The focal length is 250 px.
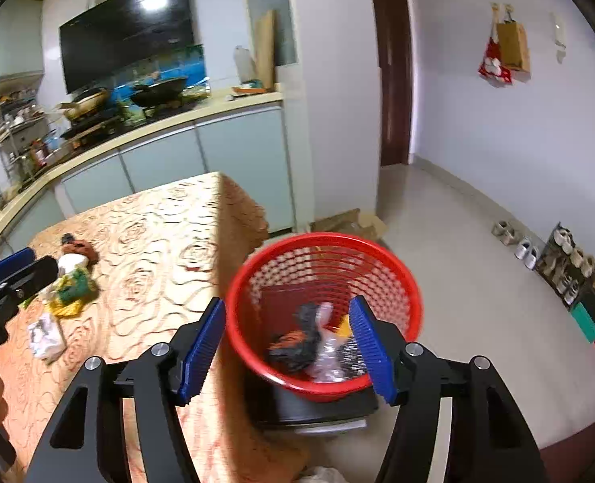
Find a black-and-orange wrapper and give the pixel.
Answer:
(294, 346)

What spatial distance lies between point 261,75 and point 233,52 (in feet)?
1.628

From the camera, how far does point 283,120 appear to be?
1008mm

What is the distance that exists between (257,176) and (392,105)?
143.8 centimetres

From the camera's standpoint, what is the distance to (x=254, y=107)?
0.939m

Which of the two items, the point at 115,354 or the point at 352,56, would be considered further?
the point at 352,56

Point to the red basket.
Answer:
[324, 382]

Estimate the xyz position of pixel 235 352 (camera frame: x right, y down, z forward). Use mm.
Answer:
(-67, 124, 248)

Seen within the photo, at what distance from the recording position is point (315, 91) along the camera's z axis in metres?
0.728

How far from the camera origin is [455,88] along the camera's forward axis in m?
1.318

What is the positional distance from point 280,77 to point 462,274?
50.10 inches

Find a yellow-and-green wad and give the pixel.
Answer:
[71, 292]

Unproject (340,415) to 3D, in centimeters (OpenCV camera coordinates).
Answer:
(6.7, 26.0, 30.0)

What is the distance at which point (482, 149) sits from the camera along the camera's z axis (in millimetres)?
1338

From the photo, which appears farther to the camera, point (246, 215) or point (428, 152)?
point (428, 152)

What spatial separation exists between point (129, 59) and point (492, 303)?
233.8cm

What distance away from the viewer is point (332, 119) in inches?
31.96

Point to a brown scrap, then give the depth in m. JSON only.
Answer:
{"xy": [83, 250], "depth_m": 0.284}

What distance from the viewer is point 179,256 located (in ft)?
1.003

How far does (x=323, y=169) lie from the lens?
0.927 metres

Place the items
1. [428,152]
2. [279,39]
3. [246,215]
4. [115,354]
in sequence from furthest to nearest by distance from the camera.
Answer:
[428,152]
[279,39]
[246,215]
[115,354]

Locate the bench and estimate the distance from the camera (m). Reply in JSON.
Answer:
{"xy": [161, 234], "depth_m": 0.351}
